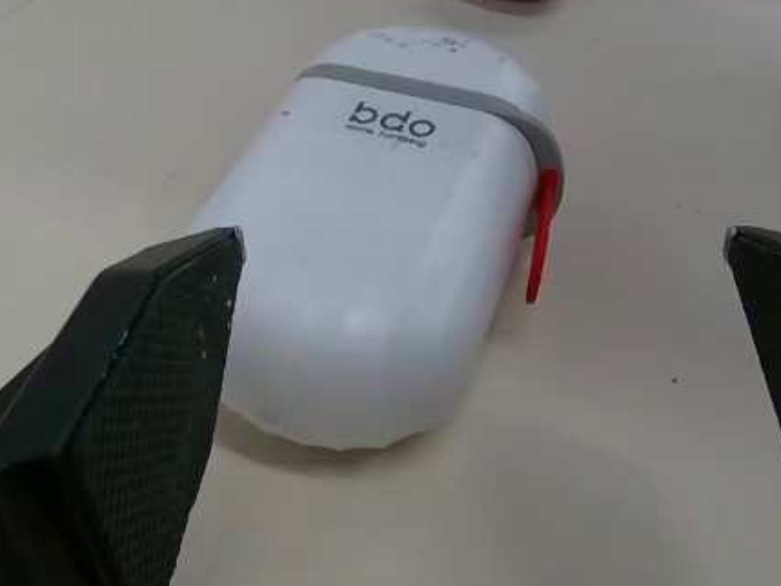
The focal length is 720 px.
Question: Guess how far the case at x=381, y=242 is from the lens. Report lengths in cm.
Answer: 13.0 centimeters

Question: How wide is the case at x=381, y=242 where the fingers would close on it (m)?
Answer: 0.061 meters

